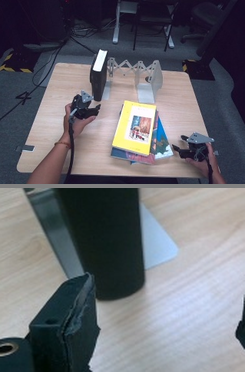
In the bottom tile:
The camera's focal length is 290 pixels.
The distance separating the surface at (24,208) and the surface at (29,207) is roughly five millimetres.
Relative to the camera, the surface at (5,318) sits at a depth of one hundred ninety-eight millimetres.
Of the surface at (72,305) and the surface at (224,234), the more remote from the camera is the surface at (224,234).
The depth of the surface at (24,208) is two hundred seventy-two millimetres.
The depth of the surface at (29,207) is two hundred seventy-three millimetres.
The distance between the lens and the surface at (25,213) is two hundred sixty-eight millimetres.
The estimated depth of the surface at (25,216) from the camera is two hundred sixty-five millimetres.
